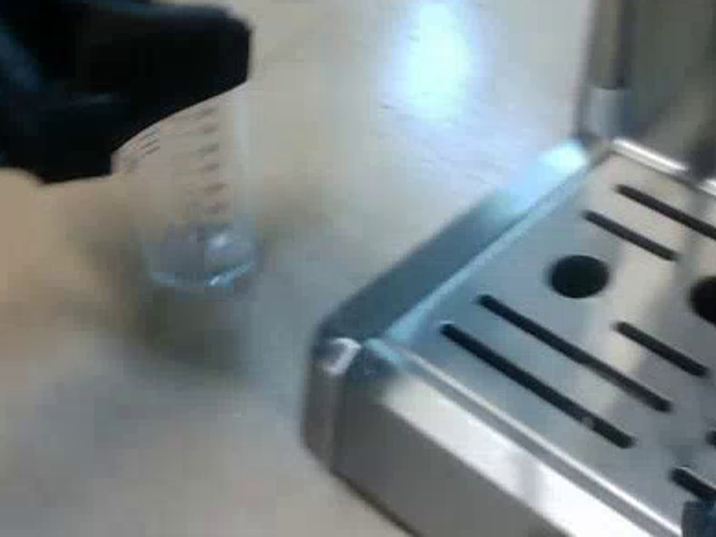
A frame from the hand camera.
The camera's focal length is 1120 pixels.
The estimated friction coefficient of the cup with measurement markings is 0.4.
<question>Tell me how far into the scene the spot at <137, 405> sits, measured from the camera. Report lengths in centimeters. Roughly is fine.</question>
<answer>Roughly 39 cm.</answer>
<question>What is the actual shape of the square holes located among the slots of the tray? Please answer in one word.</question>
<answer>Round</answer>
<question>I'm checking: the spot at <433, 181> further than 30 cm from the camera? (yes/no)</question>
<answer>yes</answer>
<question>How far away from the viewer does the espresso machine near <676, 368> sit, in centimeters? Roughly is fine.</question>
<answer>That's 29 cm.</answer>
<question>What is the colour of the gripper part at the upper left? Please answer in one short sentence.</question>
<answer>The gripper part is black.</answer>
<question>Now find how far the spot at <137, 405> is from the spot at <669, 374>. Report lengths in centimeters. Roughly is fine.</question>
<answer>Looks like 18 cm.</answer>
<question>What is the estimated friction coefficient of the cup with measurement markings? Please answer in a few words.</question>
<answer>It is 0.4</answer>
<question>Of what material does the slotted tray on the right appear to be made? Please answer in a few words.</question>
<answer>Shiny metal</answer>
